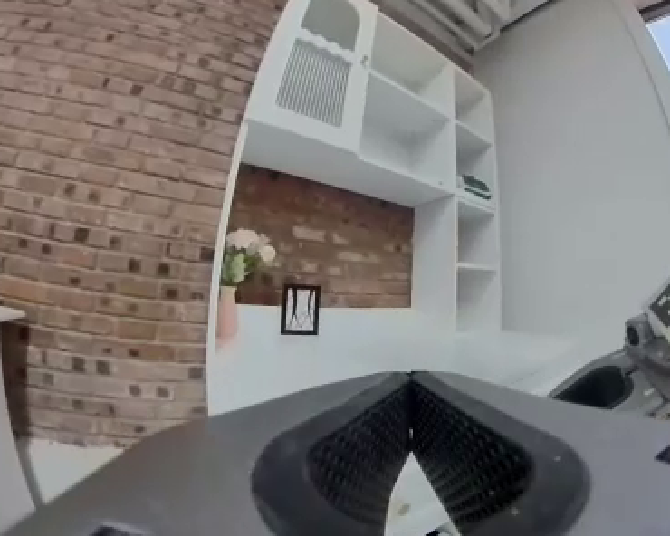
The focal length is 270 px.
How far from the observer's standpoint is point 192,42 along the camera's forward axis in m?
0.823

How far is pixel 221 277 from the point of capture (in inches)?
31.30

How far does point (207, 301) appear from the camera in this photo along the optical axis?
0.878 metres

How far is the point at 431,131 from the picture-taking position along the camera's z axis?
102.0cm

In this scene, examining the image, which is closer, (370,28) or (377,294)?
(370,28)

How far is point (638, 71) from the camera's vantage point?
1.848 feet

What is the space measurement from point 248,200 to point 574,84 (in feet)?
5.567

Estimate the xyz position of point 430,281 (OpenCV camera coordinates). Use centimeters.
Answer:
(36.1, 5.8, 100.9)

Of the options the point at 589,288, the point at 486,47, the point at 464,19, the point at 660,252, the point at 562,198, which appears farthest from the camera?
the point at 486,47

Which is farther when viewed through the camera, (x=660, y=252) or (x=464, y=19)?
(x=464, y=19)

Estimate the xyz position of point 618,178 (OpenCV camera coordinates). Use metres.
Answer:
(1.226, -0.371, 0.744)

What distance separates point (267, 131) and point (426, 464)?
2.397ft

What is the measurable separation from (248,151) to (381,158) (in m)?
0.544

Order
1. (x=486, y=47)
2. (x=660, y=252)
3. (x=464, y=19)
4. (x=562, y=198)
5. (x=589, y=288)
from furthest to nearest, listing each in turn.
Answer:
1. (x=486, y=47)
2. (x=464, y=19)
3. (x=562, y=198)
4. (x=589, y=288)
5. (x=660, y=252)

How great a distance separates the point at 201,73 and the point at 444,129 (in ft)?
3.175

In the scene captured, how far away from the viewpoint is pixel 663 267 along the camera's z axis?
1.944 feet

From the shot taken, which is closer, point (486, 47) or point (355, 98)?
point (355, 98)

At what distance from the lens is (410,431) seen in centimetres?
10.7

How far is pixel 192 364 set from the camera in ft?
2.784

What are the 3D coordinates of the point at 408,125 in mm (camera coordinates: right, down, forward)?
(292, -609, 1035)

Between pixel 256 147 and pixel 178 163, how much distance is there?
0.300 metres

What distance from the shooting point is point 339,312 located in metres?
0.965

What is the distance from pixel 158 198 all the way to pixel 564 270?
5.389ft
